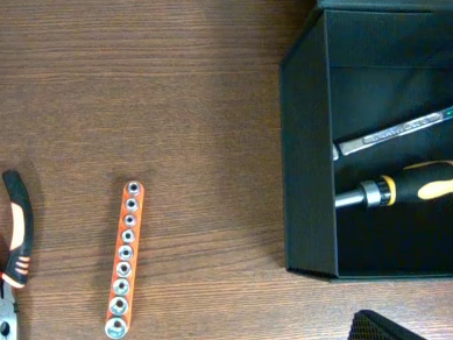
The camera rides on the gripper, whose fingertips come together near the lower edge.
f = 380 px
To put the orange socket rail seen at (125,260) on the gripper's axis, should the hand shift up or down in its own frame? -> down
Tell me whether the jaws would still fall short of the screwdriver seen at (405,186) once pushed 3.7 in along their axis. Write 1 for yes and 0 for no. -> 1
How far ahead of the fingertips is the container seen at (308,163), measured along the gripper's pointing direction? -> approximately 7.3 in
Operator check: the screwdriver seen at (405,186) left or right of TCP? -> right
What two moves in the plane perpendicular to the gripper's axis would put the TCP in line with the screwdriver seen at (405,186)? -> 7.2 in to the right, 1.9 in down
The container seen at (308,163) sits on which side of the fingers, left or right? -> right
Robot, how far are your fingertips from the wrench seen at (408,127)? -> approximately 12.4 in
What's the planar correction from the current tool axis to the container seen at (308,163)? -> 3.8 in to the right, 1.0 in down
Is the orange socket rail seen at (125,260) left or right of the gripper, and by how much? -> 1.4 in to the left
